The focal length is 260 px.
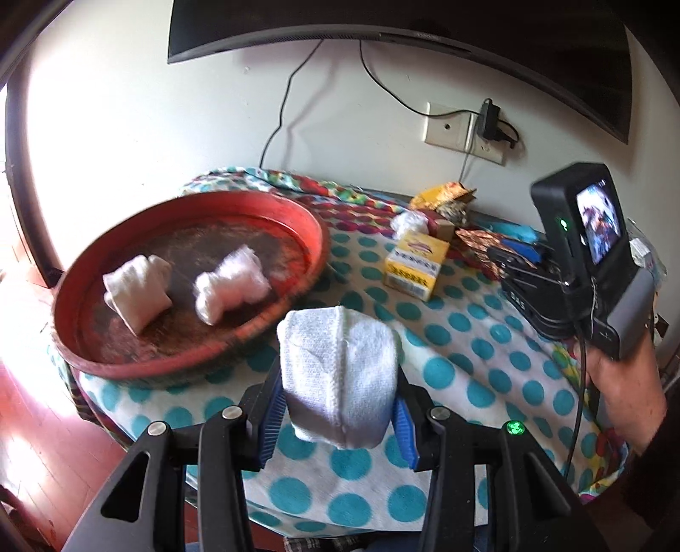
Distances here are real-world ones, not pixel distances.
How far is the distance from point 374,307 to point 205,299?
138mm

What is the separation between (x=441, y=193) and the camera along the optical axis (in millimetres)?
395

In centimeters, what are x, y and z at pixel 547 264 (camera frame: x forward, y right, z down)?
(19.3, 20.7, -2.7)

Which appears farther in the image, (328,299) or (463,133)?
(463,133)

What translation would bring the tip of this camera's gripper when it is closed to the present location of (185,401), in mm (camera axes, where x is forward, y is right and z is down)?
(16, -102, 40)

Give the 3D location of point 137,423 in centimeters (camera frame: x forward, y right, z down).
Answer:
(12.6, -13.8, 9.2)

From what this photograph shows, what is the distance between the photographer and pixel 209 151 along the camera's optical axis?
0.495 meters

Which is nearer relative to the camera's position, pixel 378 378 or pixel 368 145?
pixel 378 378

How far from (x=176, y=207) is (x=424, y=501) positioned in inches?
17.69

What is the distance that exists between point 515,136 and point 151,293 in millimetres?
624

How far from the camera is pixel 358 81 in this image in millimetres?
367

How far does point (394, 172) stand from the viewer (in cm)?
47.4

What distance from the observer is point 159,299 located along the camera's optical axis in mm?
190

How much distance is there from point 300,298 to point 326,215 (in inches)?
9.13

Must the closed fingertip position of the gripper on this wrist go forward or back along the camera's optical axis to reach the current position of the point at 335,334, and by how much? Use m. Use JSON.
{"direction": "back", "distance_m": 0.040}

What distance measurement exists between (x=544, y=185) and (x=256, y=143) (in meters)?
0.535

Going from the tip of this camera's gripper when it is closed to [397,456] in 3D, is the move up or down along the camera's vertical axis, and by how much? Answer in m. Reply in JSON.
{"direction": "down", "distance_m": 0.065}

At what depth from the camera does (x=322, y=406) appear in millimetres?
84

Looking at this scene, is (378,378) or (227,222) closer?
(378,378)

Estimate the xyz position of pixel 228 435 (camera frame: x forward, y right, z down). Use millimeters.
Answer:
(62, -31, 40)

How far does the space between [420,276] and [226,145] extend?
1.700 ft

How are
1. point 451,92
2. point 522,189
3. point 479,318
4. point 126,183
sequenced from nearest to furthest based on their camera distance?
point 479,318, point 451,92, point 522,189, point 126,183

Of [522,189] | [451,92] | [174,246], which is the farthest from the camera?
[522,189]

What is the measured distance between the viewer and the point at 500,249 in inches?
9.07

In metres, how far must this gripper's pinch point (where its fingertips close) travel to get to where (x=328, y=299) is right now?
0.111

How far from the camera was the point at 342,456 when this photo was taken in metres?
0.133

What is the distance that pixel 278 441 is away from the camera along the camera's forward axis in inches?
5.38
